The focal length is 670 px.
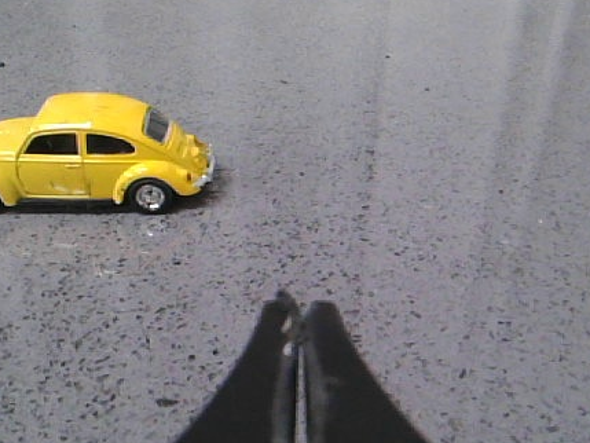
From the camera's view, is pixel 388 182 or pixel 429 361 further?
pixel 388 182

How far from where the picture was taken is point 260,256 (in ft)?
0.868

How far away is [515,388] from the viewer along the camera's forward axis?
21.2 centimetres

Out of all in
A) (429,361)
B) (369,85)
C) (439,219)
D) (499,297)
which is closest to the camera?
(429,361)

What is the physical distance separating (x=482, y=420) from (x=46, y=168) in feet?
0.621

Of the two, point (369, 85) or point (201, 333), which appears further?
point (369, 85)

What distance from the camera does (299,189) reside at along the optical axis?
1.012ft

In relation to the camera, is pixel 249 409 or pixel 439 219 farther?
pixel 439 219

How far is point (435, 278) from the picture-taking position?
256 millimetres

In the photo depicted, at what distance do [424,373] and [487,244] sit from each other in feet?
0.263

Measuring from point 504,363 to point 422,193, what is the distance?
10.5 centimetres

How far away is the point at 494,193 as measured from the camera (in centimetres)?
30.9

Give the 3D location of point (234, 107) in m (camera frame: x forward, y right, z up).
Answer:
(0.382, -0.035, 0.065)

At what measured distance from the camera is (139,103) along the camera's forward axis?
294 millimetres

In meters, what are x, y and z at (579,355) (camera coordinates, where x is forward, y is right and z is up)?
(0.224, 0.093, -0.043)

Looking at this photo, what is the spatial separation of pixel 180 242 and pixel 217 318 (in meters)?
0.048

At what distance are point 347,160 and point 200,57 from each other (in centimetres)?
17.2

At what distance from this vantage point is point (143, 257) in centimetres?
26.2

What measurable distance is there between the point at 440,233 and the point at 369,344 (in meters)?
0.075

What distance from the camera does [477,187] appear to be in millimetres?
314

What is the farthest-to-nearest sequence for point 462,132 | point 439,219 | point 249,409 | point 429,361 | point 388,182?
point 462,132, point 388,182, point 439,219, point 429,361, point 249,409

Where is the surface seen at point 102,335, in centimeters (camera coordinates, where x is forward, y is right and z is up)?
(22.7, -6.3, -3.7)

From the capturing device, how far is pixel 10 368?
21.4 cm
